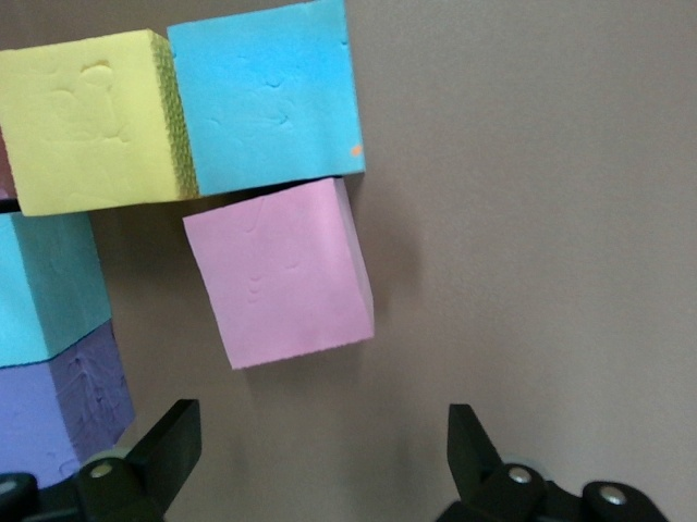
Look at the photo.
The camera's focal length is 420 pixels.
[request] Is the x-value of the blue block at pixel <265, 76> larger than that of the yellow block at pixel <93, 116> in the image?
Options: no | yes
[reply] yes
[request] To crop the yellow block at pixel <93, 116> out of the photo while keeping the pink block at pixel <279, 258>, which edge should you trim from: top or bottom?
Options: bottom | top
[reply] top
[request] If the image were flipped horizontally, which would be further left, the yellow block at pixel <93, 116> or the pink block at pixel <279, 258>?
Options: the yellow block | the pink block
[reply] the pink block
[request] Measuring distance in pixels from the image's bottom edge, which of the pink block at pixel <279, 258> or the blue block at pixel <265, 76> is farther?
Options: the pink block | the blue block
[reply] the blue block
